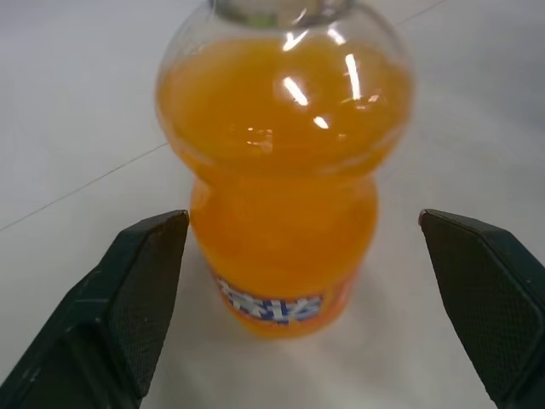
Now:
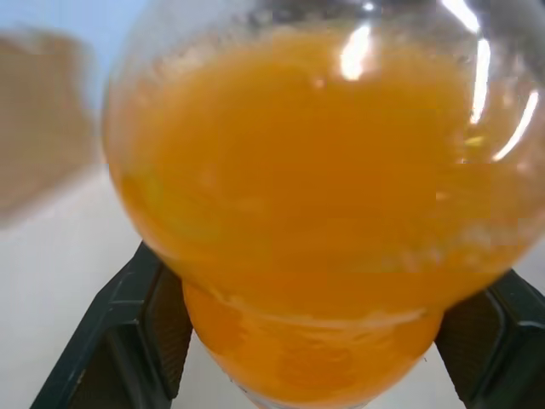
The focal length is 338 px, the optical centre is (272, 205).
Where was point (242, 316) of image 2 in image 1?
moved
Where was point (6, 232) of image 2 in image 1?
out of view
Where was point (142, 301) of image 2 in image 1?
on the gripper
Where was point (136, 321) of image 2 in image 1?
on the gripper
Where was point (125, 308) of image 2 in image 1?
on the gripper
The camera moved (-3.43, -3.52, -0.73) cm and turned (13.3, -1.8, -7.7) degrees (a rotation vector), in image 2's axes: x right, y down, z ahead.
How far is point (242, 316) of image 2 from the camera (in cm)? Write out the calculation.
Same point in image 1: it moved, so can't triangulate
Depth by eye ≈ 6.1 cm
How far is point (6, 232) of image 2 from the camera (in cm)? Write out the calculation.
Same point in image 1: out of view, so can't triangulate
Depth by eye ≈ 27.0 cm
